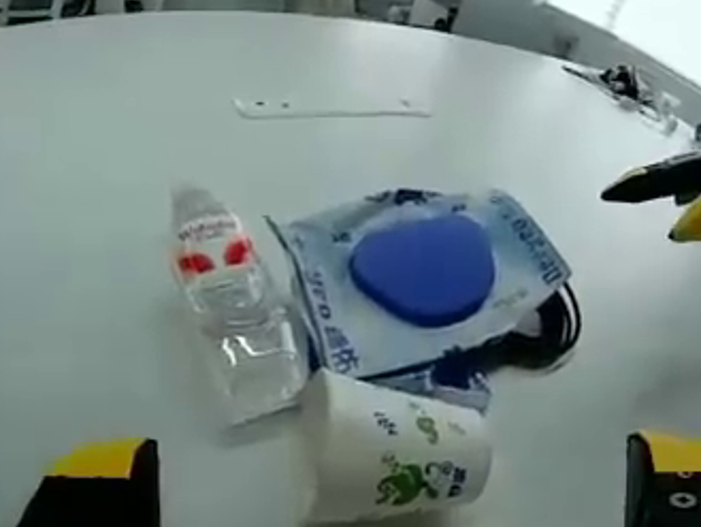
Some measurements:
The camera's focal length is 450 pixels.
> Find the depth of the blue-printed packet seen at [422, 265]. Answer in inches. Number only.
11.5
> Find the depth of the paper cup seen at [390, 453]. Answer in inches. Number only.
6.9
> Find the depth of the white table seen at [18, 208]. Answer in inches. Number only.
12.2
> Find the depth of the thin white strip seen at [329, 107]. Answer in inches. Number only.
22.6
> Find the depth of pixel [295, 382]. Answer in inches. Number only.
9.4
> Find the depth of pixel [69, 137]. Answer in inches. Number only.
15.8
